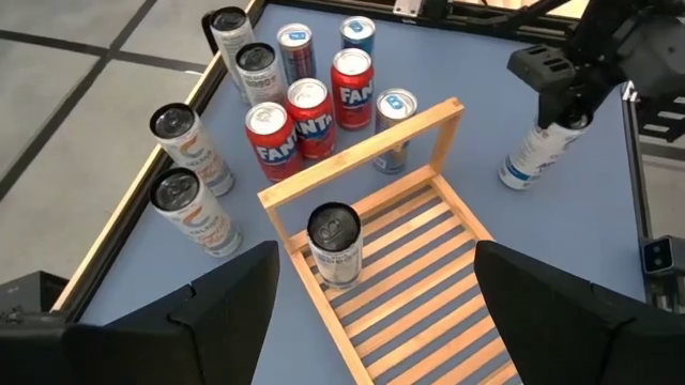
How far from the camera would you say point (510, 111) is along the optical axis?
1.999 feet

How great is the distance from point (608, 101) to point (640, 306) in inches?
28.04

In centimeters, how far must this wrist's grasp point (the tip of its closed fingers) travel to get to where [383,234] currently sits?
40.2

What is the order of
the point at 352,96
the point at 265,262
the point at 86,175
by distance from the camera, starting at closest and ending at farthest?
the point at 265,262, the point at 352,96, the point at 86,175

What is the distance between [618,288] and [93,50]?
2433 millimetres

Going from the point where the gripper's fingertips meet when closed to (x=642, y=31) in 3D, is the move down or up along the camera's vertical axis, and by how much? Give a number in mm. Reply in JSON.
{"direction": "up", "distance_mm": 165}

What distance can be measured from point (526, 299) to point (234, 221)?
0.484 metres

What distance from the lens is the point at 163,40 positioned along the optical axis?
1917 millimetres

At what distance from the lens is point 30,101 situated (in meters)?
1.701

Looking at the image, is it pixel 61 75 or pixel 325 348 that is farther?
pixel 61 75

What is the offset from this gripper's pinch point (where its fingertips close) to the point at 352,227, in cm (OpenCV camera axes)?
(-0.3, 1.3, 23.8)

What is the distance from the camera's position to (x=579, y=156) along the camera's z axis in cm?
55.9

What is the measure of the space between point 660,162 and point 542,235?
55.31 inches

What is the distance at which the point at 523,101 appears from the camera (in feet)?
2.039

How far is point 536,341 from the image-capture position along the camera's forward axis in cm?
7.7

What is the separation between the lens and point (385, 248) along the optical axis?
1.628 feet

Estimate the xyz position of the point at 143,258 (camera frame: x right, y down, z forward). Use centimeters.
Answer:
(-29.1, 9.1, 49.5)

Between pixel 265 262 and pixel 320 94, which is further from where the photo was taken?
pixel 320 94

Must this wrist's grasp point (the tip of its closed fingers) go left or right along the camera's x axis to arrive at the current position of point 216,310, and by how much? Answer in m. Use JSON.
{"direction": "left", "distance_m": 0.035}

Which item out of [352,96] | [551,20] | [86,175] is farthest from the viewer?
[86,175]

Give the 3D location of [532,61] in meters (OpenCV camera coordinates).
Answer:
(0.185, -0.133, 0.340)

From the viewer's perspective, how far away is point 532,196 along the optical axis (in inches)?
20.82

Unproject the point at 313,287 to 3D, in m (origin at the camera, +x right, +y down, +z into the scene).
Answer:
(-0.043, 0.121, 0.455)

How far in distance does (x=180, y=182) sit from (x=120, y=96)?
1.701m

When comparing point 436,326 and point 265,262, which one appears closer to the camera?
point 265,262

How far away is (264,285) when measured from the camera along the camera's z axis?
3.59 inches

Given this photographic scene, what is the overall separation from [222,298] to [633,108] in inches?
29.91
